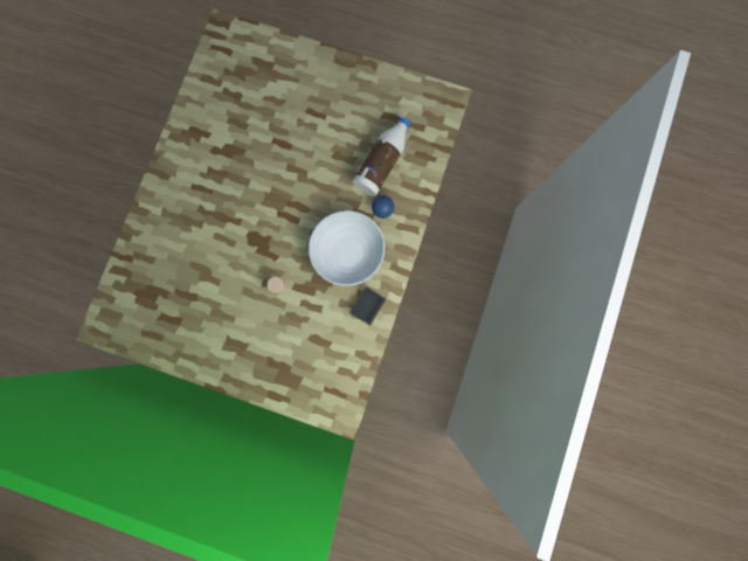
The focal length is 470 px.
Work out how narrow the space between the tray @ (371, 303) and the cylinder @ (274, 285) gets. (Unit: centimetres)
17.1 cm
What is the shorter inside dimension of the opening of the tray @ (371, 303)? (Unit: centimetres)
4.8 cm
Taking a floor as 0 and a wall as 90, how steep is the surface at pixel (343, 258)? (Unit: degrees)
1 deg
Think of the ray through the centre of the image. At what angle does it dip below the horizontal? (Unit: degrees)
83 deg
